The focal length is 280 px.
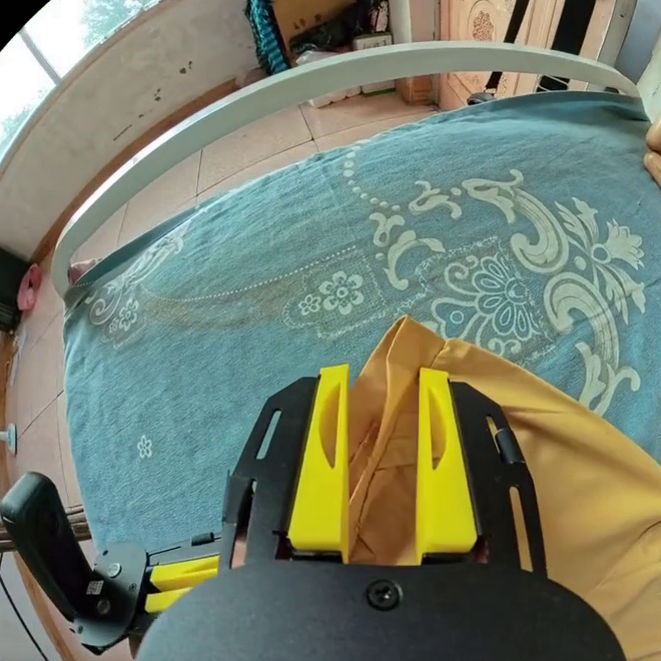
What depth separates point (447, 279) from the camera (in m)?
0.187

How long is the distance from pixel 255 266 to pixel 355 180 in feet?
0.381

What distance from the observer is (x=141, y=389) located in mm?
231

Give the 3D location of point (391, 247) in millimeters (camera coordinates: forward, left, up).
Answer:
(207, -44, 64)

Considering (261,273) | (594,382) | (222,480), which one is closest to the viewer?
(594,382)

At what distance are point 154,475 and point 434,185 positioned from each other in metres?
0.346

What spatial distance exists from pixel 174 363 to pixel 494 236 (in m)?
0.282

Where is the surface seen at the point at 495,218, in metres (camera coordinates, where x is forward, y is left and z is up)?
(0.194, -0.128, 0.096)

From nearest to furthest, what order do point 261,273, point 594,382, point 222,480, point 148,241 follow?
point 594,382
point 222,480
point 261,273
point 148,241

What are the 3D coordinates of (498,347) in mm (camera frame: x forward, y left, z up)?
(163, -110, -8)

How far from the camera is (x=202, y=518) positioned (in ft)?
0.586

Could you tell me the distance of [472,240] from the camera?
0.193 metres

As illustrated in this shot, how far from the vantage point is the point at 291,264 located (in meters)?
0.226

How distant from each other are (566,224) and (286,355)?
0.254 meters

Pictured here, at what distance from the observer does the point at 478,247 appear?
18.9cm

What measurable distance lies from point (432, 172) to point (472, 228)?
0.072 m

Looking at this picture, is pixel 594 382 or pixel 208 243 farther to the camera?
pixel 208 243

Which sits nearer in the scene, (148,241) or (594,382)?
(594,382)

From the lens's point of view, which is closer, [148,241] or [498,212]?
[498,212]

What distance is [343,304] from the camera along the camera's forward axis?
0.662ft

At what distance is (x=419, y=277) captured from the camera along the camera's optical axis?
7.61 inches

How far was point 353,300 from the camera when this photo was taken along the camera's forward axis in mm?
201

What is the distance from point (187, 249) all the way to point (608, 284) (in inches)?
15.03
